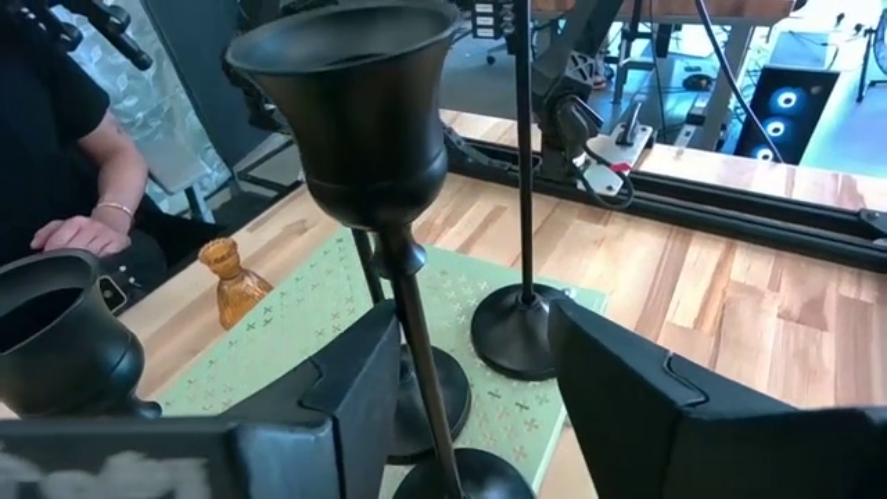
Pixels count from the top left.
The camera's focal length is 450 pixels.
> Should the hand be moved left or right to match up with the black holder at pixel (509, 320)?
A. right
B. left
A.
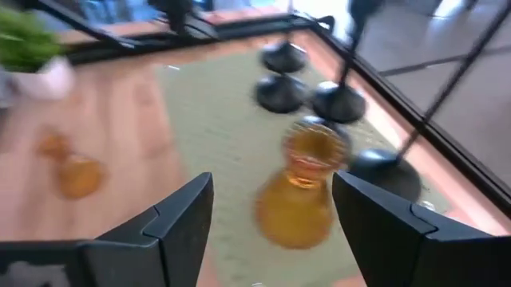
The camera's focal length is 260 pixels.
> Should the hand be moved left or right to match up with the black candle stick holder at pixel (380, 167)?
A. left
B. right
B.
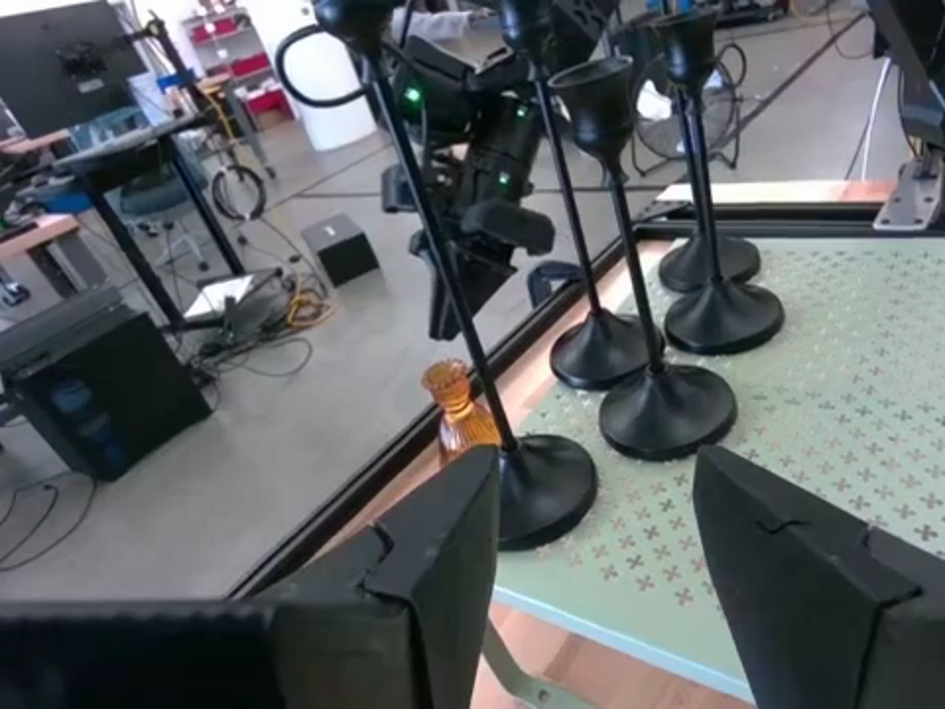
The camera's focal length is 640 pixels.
> Should the hand be moved left or right to match up with the black candle stick holder at pixel (668, 410)?
A. right
B. left
A.
